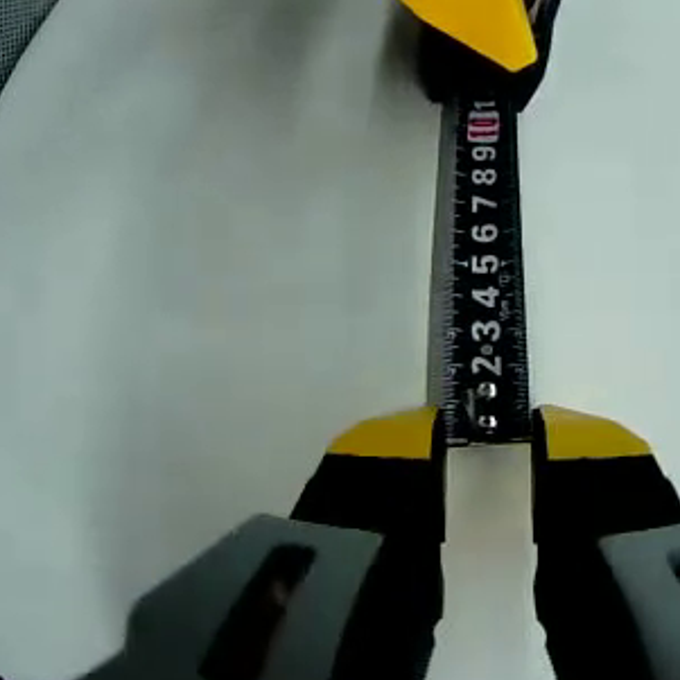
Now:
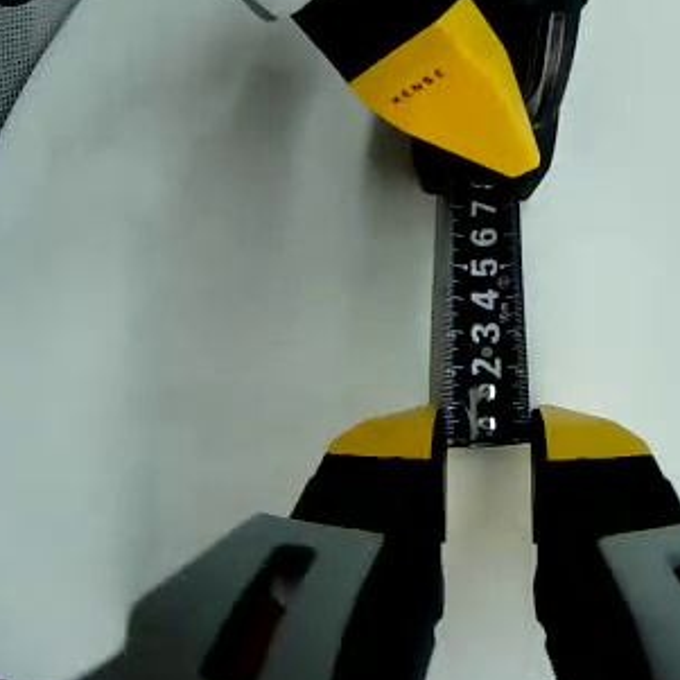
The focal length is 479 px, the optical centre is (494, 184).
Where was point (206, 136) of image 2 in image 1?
[223, 62]
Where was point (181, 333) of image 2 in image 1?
[188, 236]
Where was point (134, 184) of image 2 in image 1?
[150, 104]
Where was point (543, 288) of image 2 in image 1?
[534, 201]
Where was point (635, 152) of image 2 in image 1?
[622, 93]
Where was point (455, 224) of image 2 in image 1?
[456, 135]
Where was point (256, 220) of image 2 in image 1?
[268, 134]
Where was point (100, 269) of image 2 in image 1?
[110, 182]
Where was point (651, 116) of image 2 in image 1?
[637, 64]
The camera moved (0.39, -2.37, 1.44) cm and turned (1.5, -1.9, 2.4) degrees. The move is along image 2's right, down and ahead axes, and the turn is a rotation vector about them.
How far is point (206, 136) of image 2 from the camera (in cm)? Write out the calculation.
Same point in image 1: (223, 62)
Lens distortion: too large to triangulate
Depth by eye ≈ 16.9 cm
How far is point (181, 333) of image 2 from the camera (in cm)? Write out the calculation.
Same point in image 1: (188, 236)
Lens distortion: too large to triangulate
Depth by eye ≈ 13.0 cm
